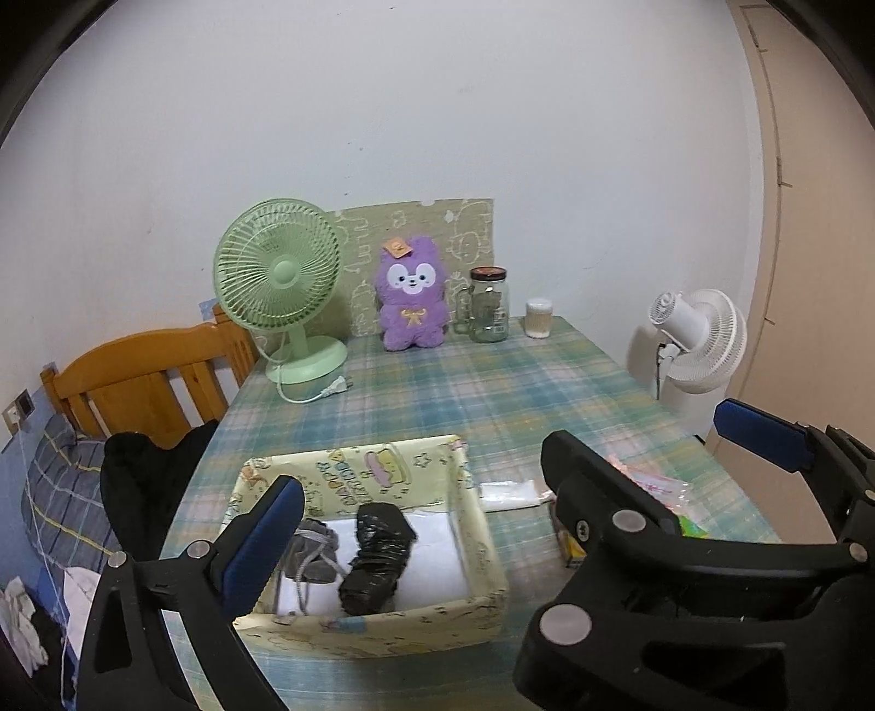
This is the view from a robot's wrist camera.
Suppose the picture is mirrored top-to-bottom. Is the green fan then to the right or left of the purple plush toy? left
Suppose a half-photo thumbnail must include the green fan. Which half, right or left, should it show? left
